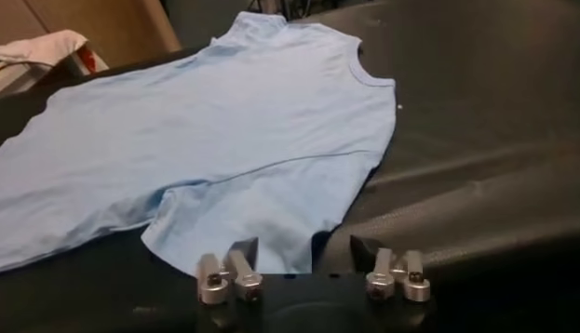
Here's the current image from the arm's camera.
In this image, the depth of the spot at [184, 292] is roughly 0.23 m.
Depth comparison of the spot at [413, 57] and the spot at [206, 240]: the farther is the spot at [413, 57].
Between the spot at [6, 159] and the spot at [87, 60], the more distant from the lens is the spot at [87, 60].
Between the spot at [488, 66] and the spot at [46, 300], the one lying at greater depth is the spot at [488, 66].
